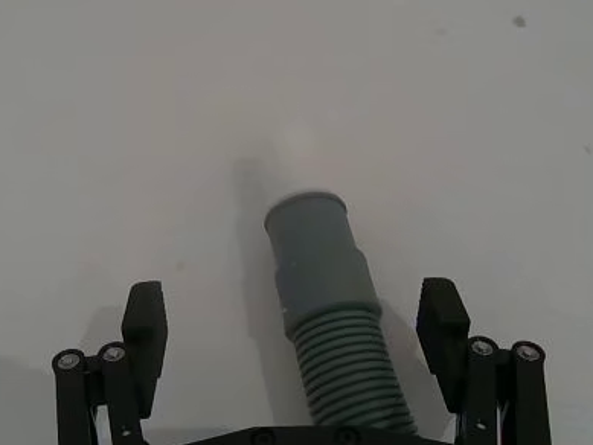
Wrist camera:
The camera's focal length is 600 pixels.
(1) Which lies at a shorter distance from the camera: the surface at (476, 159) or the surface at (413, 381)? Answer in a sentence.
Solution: The nearer one is the surface at (413, 381).
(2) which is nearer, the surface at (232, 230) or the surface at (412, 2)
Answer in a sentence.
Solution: The surface at (232, 230) is nearer.
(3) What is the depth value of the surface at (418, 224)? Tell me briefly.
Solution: Roughly 21.0 cm from the viewpoint.
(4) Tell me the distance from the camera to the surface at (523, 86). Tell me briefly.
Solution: Close to 23.8 cm.
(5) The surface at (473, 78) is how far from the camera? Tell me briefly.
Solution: Estimated at 24.2 cm.
